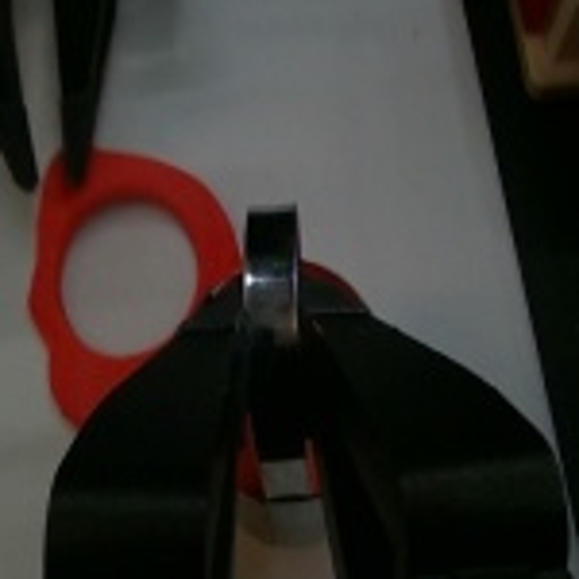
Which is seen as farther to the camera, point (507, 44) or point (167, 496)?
point (507, 44)

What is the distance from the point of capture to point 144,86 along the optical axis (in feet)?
0.896

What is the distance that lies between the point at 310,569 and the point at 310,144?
0.420 feet

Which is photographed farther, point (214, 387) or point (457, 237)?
point (457, 237)

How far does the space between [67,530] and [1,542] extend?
0.171 metres

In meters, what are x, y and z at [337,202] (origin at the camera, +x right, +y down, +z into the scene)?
(0.020, -0.027, 0.254)

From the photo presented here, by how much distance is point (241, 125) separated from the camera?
0.872 ft

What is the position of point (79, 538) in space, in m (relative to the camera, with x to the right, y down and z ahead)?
(-0.025, 0.022, 0.070)

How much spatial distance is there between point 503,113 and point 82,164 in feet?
0.586

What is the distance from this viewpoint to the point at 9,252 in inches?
9.82

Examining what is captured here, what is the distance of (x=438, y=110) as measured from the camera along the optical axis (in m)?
0.265

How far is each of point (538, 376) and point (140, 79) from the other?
19.2 cm

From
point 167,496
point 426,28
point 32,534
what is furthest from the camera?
point 426,28

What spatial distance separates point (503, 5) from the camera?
27.9 centimetres

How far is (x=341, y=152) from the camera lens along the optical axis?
0.855 ft

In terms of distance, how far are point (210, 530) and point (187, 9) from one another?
0.249m

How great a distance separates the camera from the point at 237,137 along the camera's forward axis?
0.264m

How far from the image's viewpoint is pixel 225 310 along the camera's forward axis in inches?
4.68

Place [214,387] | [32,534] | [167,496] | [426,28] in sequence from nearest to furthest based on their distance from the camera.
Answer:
[167,496] < [214,387] < [32,534] < [426,28]

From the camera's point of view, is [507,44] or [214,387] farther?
[507,44]

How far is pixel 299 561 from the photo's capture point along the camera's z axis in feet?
0.709

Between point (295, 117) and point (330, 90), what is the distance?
0.019 meters

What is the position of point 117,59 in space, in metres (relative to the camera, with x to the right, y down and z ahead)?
(-0.082, -0.082, 0.278)
